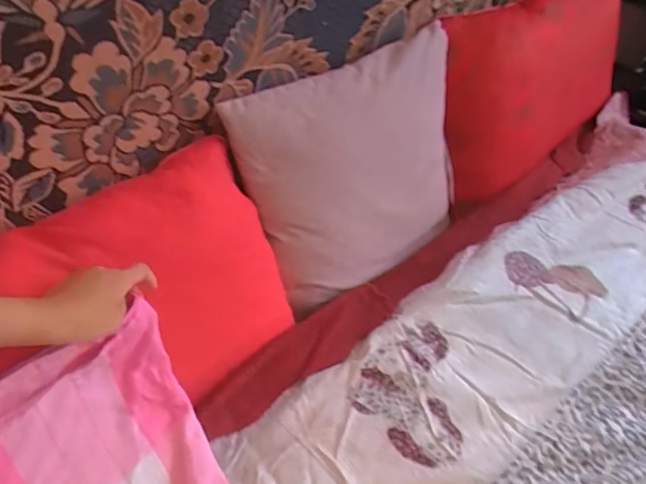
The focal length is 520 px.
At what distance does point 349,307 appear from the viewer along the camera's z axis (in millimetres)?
823

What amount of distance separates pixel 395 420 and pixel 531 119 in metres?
0.617

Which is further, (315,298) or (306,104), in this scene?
(315,298)

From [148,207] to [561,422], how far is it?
620 mm

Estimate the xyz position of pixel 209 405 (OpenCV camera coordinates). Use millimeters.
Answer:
(-147, 212, 668)

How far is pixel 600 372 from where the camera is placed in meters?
0.770

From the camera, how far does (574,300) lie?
0.856 m

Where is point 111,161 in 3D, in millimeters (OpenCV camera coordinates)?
(-252, -96, 615)

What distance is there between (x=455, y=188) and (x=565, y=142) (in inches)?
12.63

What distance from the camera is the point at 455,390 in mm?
729

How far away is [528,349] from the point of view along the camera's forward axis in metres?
0.793

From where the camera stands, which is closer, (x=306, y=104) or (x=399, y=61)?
(x=306, y=104)

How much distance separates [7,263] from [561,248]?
0.861 m

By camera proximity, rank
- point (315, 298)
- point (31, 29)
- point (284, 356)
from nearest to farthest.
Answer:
point (31, 29), point (284, 356), point (315, 298)

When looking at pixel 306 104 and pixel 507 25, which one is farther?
pixel 507 25

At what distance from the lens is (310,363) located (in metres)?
0.747

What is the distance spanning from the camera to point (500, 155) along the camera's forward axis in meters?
0.993

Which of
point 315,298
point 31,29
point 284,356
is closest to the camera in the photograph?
point 31,29

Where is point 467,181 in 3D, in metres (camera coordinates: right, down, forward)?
(0.284, -0.119, 1.011)

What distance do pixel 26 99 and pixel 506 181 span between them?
0.835 metres

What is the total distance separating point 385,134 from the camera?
0.815 metres

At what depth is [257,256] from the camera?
713 millimetres

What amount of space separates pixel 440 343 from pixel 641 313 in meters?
0.362
